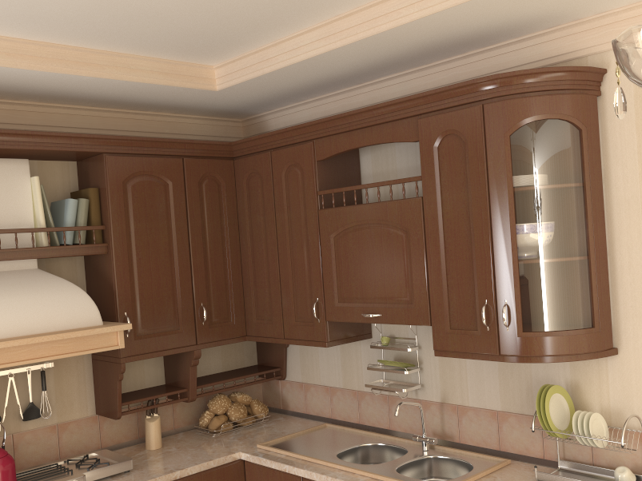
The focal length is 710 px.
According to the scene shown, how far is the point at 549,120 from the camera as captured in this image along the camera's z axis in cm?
248

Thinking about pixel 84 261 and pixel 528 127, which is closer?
pixel 528 127

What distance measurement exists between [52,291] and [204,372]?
1.11 metres

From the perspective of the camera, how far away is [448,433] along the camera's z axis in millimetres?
3108

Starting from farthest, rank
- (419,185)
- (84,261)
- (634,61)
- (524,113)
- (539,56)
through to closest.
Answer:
(84,261) → (419,185) → (539,56) → (524,113) → (634,61)

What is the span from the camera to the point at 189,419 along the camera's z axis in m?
3.74

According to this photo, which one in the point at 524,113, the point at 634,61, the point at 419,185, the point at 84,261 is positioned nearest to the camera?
the point at 634,61

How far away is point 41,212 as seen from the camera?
3.06 metres

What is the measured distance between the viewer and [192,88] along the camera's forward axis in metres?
3.19

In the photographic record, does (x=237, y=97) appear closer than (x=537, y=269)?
No

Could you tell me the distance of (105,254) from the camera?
3238 millimetres

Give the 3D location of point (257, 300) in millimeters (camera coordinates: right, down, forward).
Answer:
(-324, 302, 3592)

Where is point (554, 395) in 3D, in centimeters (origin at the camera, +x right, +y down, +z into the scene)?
(86, 57, 260)

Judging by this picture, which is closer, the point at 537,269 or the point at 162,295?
the point at 537,269

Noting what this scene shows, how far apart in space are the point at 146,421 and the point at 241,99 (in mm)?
1637

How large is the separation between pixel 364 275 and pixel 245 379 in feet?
3.62

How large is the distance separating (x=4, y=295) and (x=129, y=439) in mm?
1057

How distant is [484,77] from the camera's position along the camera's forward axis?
2513 millimetres

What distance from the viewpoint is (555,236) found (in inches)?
97.4

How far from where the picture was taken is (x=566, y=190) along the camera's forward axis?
248cm

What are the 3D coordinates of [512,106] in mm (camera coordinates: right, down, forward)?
(669, -469, 2490)

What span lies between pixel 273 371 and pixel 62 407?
111 centimetres

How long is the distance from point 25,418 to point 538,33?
8.84ft
